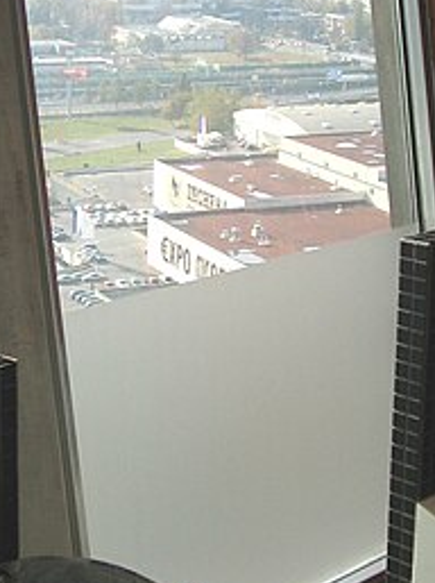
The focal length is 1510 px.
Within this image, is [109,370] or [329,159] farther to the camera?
[329,159]

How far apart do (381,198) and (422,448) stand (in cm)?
110

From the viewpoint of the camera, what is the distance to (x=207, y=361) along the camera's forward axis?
3.36 meters

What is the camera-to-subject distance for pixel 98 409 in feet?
10.2

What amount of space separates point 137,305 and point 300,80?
0.78 m

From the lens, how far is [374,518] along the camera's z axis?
3.93 m

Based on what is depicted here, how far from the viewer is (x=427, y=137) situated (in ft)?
12.9

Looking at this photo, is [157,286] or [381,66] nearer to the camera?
[157,286]

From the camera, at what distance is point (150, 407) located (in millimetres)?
3229

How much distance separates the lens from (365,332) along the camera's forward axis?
3.82 metres

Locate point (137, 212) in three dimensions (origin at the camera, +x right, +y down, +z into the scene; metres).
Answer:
(-0.17, -0.17, 3.16)

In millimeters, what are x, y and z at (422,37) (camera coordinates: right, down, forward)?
(530, -656, 3881)

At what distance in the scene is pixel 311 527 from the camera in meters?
3.73

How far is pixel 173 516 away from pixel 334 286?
0.74 metres

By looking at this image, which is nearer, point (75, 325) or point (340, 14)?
point (75, 325)

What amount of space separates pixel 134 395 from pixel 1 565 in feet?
4.08

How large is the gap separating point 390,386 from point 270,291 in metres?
0.58

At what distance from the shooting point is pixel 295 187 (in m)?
3.59

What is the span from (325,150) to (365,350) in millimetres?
528

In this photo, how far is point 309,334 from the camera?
3.65 metres

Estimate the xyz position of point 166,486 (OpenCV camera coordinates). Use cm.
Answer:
(-11, 42, 330)
